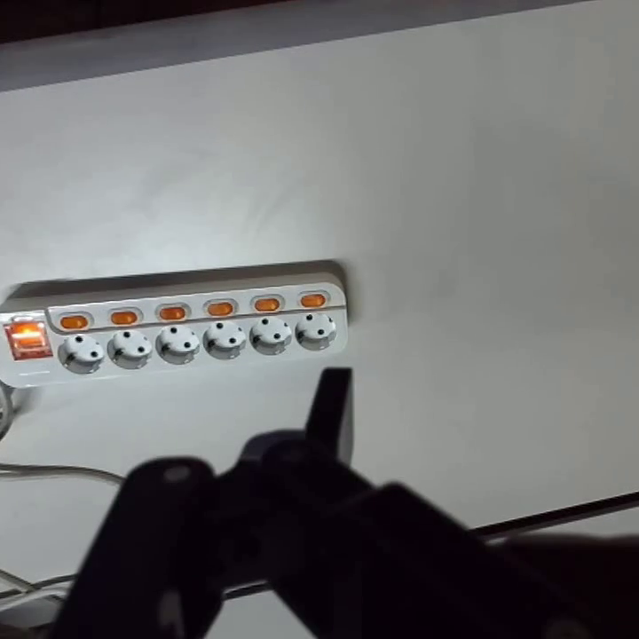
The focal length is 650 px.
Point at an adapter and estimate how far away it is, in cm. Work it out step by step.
Pixel: (165, 325)
Edges: (161, 273), (170, 370)
Apparent span = sqrt((170 - 161)^2 + (370 - 273)^2) = 97 px
True span ≈ 9.2 cm
Depth = focal length * true span / apparent span = 650 * 9.2 / 97 = 61.6 cm
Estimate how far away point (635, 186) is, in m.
0.653
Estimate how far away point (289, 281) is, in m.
0.610
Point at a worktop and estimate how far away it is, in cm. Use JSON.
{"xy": [548, 249], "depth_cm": 66.6}
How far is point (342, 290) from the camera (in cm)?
61.6
